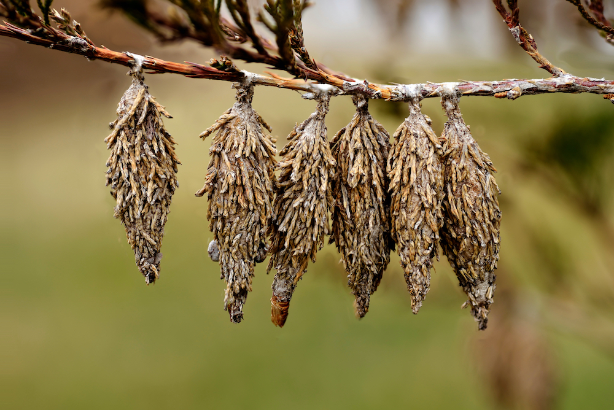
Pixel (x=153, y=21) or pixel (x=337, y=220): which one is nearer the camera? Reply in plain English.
That would be pixel (x=153, y=21).
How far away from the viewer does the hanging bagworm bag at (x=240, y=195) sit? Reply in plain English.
Maybe 7.7cm.
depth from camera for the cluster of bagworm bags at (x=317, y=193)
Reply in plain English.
Approximately 8.0cm.
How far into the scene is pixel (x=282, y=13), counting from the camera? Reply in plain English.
Its depth is about 6.5cm.
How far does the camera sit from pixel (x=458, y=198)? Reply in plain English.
Depth: 8.3cm.
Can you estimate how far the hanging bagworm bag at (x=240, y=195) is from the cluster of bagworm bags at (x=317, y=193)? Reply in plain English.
My estimate is 1.4cm.
